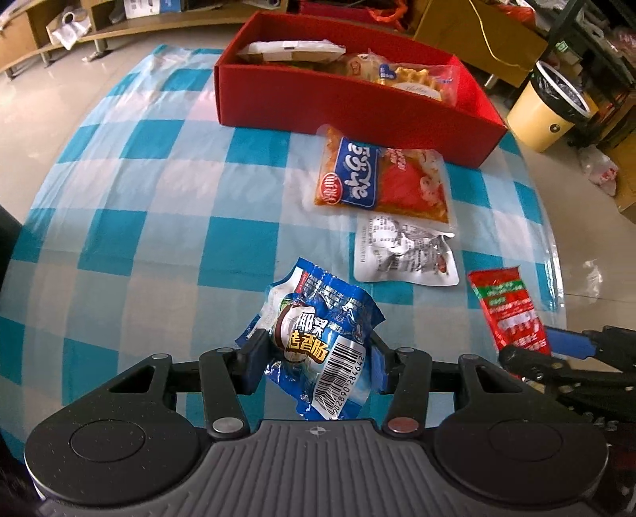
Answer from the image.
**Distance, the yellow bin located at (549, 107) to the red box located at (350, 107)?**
89 centimeters.

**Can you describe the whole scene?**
A table with a blue and white checked cover holds several snack packets and an open red box with more packets inside. A black gripper holds a blue packet in the foreground, and another black gripper is at the right near a red packet. Shelves, a bin and a tiled floor are visible around the table.

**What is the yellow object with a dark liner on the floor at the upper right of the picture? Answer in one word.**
Bin

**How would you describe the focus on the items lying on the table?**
Mostly sharp and clear

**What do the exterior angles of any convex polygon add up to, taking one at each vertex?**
They add up to 360 degrees.

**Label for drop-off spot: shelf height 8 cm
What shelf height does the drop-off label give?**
8 cm

